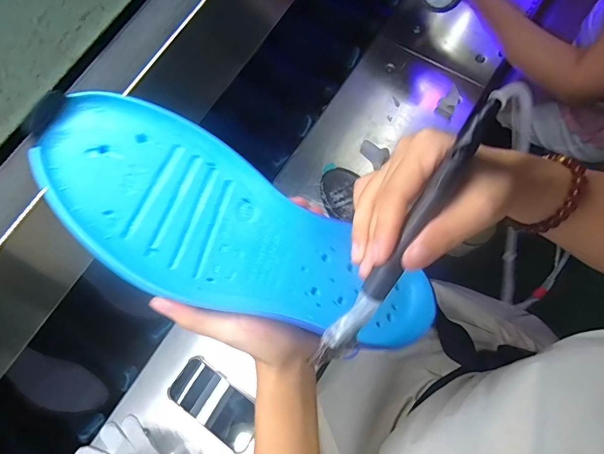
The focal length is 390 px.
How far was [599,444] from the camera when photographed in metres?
0.17

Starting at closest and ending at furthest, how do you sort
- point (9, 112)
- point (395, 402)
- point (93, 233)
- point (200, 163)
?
point (93, 233)
point (200, 163)
point (9, 112)
point (395, 402)

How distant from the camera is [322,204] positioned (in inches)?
26.79

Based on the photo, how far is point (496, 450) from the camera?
0.680ft

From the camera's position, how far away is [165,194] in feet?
0.79

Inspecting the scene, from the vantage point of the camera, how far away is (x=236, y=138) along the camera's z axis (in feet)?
2.42

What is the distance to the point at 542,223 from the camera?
0.923 ft

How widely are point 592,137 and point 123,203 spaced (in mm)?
1000

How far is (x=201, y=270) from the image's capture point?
248mm

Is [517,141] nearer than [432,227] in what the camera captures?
No

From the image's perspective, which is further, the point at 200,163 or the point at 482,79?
the point at 482,79

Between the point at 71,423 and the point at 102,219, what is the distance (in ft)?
1.91

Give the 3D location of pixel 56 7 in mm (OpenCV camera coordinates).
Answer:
(-200, -179, 319)

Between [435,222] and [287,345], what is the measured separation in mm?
124

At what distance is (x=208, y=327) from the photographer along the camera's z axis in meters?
0.25

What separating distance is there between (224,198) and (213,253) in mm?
37

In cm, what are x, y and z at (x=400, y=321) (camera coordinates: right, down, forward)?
(7.5, 7.2, 29.9)

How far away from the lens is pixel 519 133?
1.03 meters

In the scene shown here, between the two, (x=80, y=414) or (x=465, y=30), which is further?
(x=465, y=30)

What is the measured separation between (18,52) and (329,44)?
0.68 metres

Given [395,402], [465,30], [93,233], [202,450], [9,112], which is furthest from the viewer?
[465,30]

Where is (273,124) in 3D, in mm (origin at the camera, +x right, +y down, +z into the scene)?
(-57, -206, 789)
